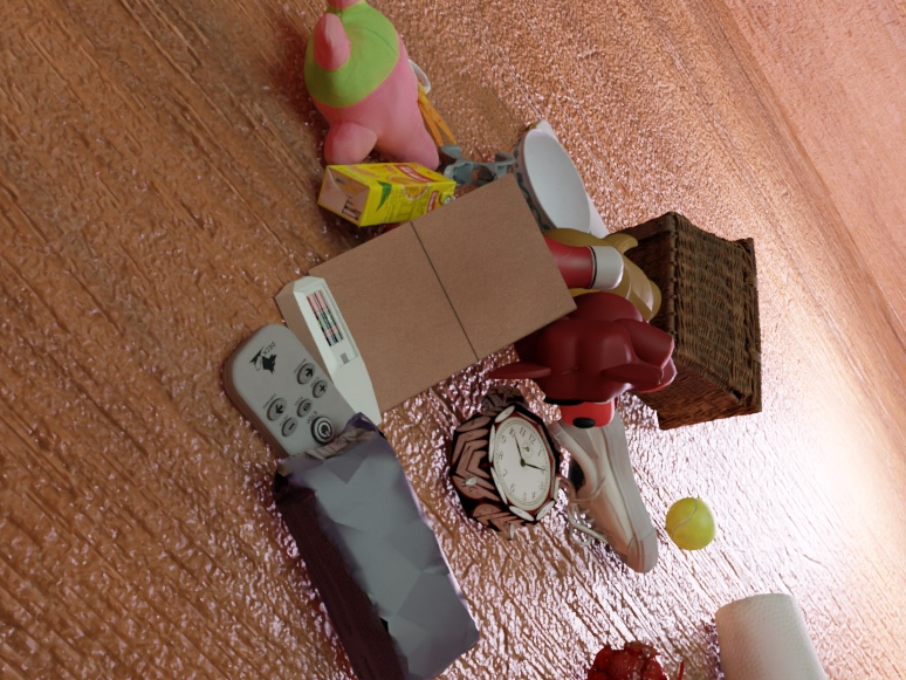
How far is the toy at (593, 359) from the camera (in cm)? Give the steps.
Edges: (488, 376), (673, 342)
Physical span ≈ 18.2 cm
Span in pixels = √((673 - 488)² + (376 - 342)²) = 188 px
Focal length ≈ 1070 px
Distance from the camera = focal length · physical span / span in pixels = 1070 · 18.2 / 188 = 103.6 cm
